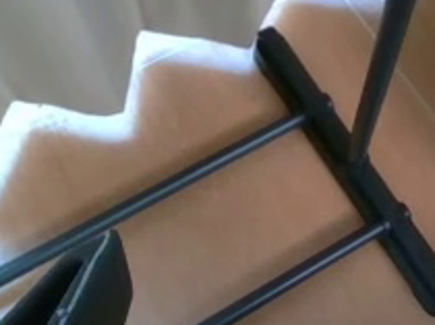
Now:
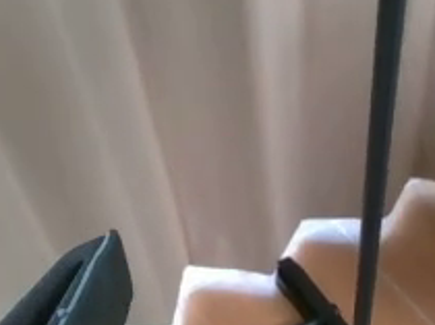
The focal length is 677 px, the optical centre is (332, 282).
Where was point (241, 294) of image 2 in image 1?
[209, 71]
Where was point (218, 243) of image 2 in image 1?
[181, 6]
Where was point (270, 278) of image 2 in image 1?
[246, 52]
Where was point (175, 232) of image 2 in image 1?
out of view
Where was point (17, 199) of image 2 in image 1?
out of view
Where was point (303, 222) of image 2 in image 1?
out of view
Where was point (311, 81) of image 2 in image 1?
out of view
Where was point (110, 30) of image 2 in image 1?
out of view
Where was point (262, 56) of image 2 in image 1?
out of view
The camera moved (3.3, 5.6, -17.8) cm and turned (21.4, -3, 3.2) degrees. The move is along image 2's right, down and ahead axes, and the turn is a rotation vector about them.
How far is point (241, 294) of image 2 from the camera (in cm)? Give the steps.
In image 1: (209, 71)
Lens distortion: small
Corrected for the turn = (209, 71) rotated by (-21.4, 3, -3.2) degrees = (246, 337)
Shift in y = 337 - 294 = 43 px
Pixels from centre = 337 - 282 = 55 px
Depth = (focal length · move down - pixels from centre · move ahead) / shift = (677 · 5.6 - 55 · (-17.8)) / 43 = (3791.2 - (-979)) / 43 = 4770.2 / 43 = 110.9 cm
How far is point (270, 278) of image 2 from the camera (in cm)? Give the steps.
In image 1: (246, 52)
Lens distortion: small
Corrected for the turn = (246, 52) rotated by (-21.4, 3, -3.2) degrees = (281, 317)
Shift in y = 317 - 278 = 39 px
Pixels from centre = 317 - 282 = 35 px
Depth = (focal length · move down - pixels from centre · move ahead) / shift = (677 · 5.6 - 35 · (-17.8)) / 39 = (3791.2 - (-623)) / 39 = 4414.2 / 39 = 113.2 cm
